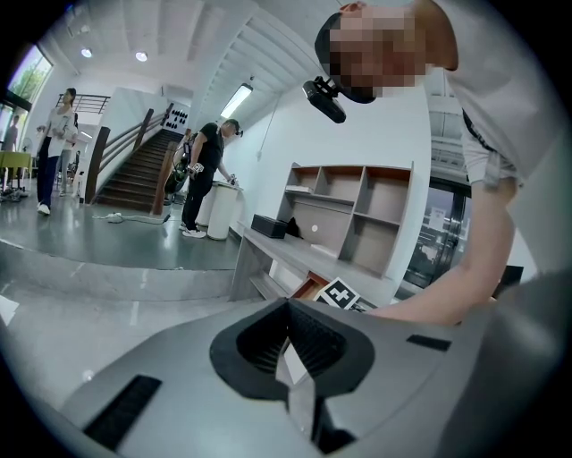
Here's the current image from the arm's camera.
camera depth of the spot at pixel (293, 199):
47.2 in
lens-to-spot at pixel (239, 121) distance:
113.9 in
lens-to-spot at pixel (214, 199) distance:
66.5 in
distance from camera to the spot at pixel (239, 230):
82.8 in
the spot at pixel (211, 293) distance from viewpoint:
41.2 in
